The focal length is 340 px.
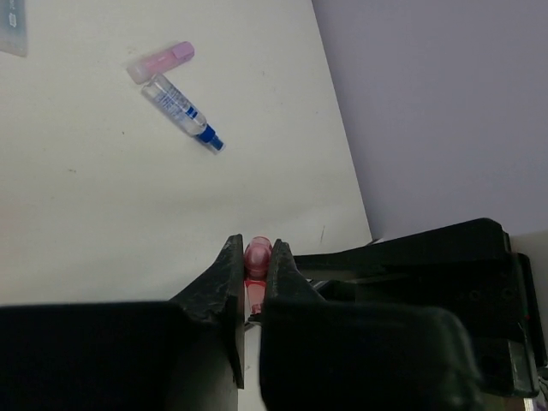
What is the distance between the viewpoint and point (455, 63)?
0.72 meters

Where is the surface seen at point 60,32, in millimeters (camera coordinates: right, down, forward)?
(-230, -190, 357)

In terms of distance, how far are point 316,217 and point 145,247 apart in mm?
375

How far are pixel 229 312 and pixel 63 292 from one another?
0.32 m

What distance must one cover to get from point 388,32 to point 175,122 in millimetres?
610

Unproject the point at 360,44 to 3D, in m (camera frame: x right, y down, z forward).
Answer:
(0.216, -0.412, 0.841)

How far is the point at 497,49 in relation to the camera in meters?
0.67

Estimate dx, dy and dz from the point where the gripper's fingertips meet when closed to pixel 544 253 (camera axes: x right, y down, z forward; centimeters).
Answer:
(13.1, 0.4, 0.4)

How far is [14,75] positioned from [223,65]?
30.4 centimetres

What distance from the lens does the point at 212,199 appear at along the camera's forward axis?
0.48 metres

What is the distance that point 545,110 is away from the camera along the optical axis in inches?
25.45

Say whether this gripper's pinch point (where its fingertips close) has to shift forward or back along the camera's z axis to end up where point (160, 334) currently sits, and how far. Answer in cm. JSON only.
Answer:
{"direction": "back", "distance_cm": 11.4}

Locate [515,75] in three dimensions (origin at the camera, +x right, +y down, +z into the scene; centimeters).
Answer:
(48.2, -26.5, 66.5)

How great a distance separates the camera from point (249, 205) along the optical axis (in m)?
0.54

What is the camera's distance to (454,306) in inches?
6.51

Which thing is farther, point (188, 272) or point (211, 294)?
point (188, 272)

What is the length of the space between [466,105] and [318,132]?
0.33m

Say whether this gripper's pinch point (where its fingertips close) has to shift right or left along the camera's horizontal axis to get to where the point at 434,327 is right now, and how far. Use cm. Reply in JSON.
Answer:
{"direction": "right", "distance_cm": 2.2}

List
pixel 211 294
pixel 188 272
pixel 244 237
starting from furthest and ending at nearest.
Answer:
pixel 244 237, pixel 188 272, pixel 211 294

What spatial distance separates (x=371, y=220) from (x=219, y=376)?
88.7 centimetres

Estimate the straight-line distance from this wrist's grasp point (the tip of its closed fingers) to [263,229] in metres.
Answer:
0.40

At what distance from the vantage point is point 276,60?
676 mm

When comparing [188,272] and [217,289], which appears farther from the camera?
[188,272]

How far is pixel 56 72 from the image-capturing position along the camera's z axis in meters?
0.35

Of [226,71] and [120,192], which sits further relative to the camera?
[226,71]

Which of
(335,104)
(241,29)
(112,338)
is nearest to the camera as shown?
(112,338)

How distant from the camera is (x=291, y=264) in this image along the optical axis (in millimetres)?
109
